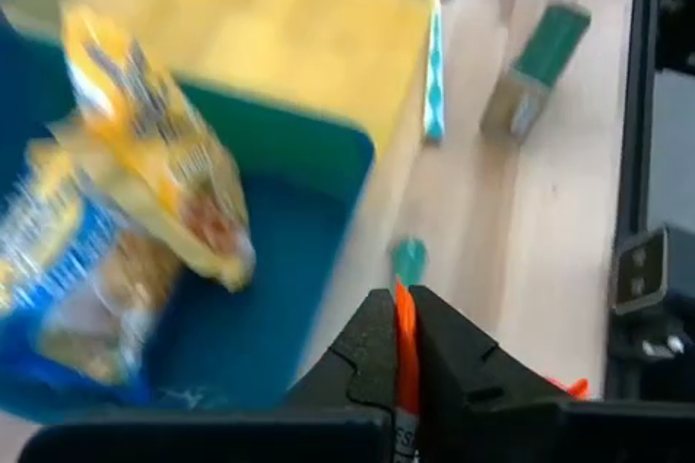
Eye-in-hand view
What's the biggest dimension of the noodle packet at (158, 164) in cm? Tell me briefly.
15.4 centimetres.
